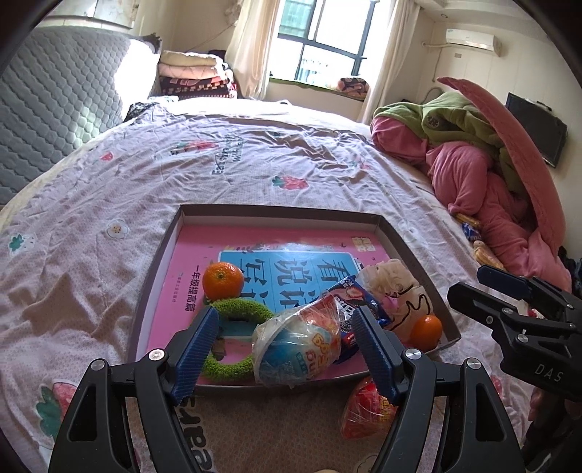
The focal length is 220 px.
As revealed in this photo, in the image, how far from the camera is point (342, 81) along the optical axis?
215.2 cm

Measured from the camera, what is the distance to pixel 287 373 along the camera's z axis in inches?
4.59

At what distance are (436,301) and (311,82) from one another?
3.566 m

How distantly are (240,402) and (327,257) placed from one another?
0.640 ft

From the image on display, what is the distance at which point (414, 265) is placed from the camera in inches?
10.18

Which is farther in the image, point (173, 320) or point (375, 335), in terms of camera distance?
point (173, 320)

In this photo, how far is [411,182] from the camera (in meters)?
0.623

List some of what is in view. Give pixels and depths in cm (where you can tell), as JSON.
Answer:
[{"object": "blue-and-red wrapped snack cup", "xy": [298, 346], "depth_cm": 12.2}, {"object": "grey quilted headboard", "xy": [55, 109]}, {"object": "shallow cardboard tray", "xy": [327, 238], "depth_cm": 30.9}, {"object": "red wrapped snack", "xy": [367, 411], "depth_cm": 11.6}, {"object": "green fuzzy ring", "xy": [240, 309]}, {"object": "pink book", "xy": [204, 247], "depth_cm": 26.0}]

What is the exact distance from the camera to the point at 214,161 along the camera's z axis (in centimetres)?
43.6

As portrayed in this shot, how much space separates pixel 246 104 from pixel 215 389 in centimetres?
137.4

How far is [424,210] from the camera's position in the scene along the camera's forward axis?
0.443 meters

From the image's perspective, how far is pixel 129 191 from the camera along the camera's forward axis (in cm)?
30.5

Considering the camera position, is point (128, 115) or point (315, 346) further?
point (128, 115)

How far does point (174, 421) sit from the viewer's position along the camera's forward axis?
0.045 meters

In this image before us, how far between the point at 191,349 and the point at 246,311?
0.349ft

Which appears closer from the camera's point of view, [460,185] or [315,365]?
[315,365]

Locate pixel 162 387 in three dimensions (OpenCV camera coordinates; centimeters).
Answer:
(-4.1, 4.5, 5.5)

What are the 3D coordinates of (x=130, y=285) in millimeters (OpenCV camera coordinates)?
(-165, 37, 193)
